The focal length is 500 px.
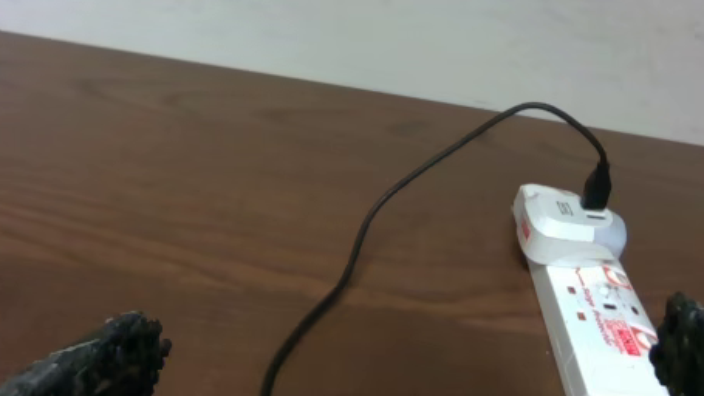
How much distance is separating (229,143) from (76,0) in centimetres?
29.8

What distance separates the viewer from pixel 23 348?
0.280 meters

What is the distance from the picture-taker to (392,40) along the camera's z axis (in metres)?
0.577

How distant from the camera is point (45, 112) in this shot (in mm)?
483

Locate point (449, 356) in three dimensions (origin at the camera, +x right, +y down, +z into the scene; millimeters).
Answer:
(58, 93, 297)

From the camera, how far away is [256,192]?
1.357 ft

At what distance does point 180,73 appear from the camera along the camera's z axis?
0.587m

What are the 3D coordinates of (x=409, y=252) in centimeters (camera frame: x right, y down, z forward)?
(4.3, 4.0, 37.0)

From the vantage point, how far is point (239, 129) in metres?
0.496

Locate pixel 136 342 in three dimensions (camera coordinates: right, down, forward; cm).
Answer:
(-3.7, 2.5, 9.2)

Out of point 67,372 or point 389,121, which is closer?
point 67,372

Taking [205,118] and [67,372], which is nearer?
[67,372]

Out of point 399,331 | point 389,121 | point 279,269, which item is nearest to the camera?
point 399,331

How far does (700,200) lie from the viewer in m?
0.480

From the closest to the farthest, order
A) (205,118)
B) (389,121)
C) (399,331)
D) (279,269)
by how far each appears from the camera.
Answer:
(399,331) < (279,269) < (205,118) < (389,121)

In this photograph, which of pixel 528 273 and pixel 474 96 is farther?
pixel 474 96

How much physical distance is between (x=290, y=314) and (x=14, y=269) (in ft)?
0.556

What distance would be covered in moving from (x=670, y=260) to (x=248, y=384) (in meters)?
0.342

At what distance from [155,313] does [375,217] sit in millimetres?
173

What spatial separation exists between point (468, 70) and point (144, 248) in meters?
0.409

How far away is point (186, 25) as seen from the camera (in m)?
0.595

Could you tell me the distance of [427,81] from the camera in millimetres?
599

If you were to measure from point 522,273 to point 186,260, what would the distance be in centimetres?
23.5
